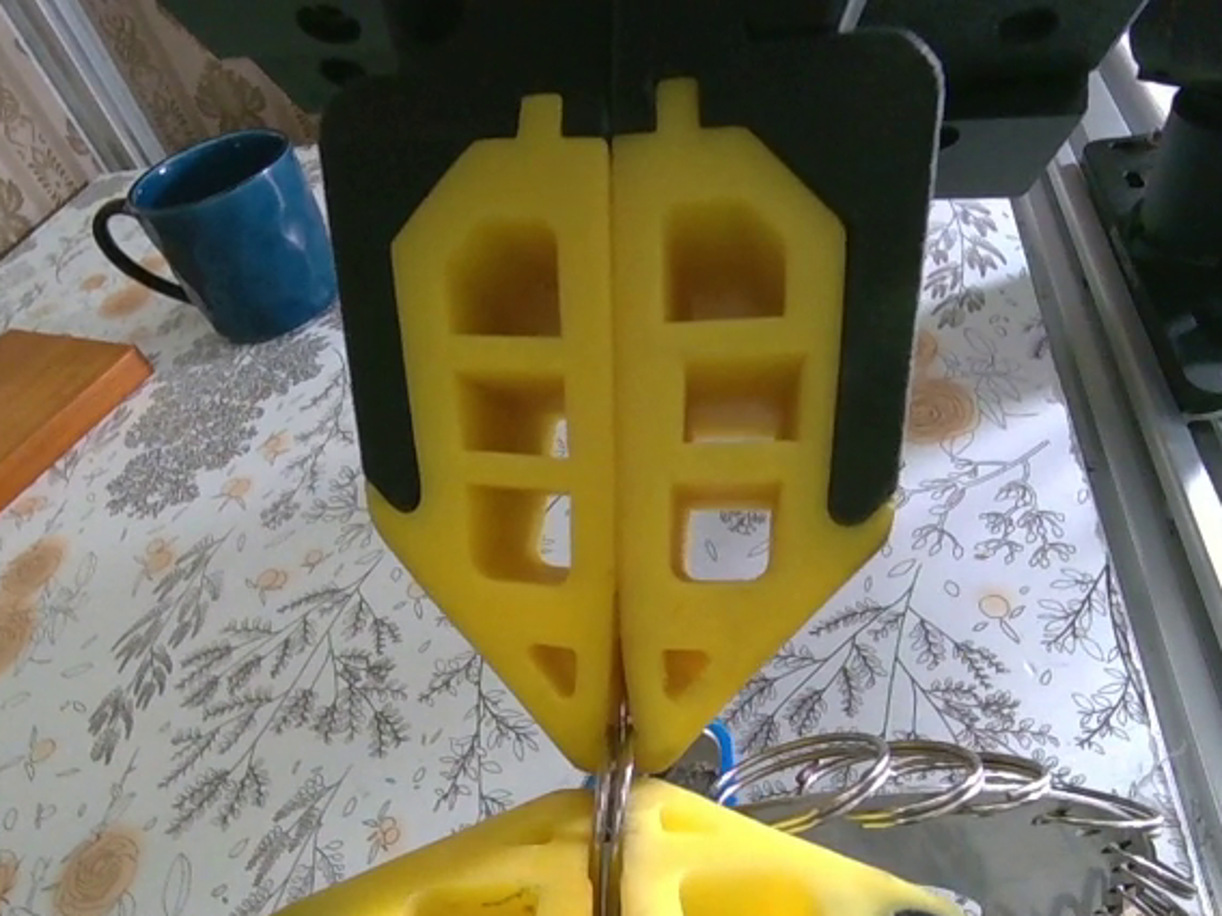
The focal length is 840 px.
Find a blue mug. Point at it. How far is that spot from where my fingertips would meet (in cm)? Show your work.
Where the fingertips would meet: at (607, 825), depth ≈ 9.4 cm
Blue mug: at (227, 210), depth ≈ 41.3 cm
Forward = object depth - fingertip depth = 41.3 - 9.4 = 31.9 cm
Right of the fingertips ≈ -18.2 cm
Down from the fingertips ≈ -18.7 cm
Straight-line distance = √(forward² + right² + down²) = √(31.9² + (-18.2)² + (-18.7)²) = 41.2 cm
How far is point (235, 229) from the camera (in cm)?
42.1
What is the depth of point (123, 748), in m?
0.298
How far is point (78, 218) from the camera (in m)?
0.669
